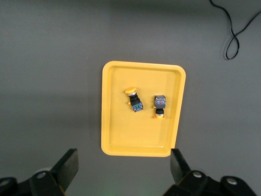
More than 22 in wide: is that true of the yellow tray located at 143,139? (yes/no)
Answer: no
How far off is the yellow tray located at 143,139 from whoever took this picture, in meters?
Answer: 0.59
